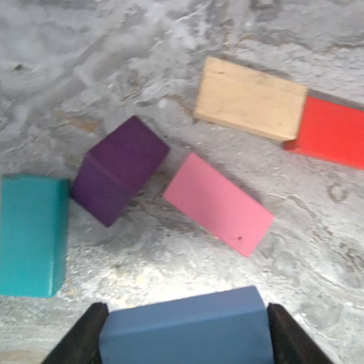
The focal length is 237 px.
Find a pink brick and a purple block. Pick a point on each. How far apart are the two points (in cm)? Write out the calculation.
Pink brick: pixel (219, 203), depth ≈ 13.3 cm
Purple block: pixel (119, 169), depth ≈ 11.6 cm
Offset in the image plane ≈ 5.3 cm
Depth offset = 13.3 - 11.6 = 1.7 cm
Total distance = sqrt(offset in the image plane^2 + depth offset^2) = sqrt(5.3^2 + 1.7^2) = 5.6 cm
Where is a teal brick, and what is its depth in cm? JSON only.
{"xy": [32, 237], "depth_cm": 12.5}
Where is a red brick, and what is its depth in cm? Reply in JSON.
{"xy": [343, 134], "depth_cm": 13.7}
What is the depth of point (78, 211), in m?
0.14
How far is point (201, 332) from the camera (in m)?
0.08
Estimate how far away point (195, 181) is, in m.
0.13
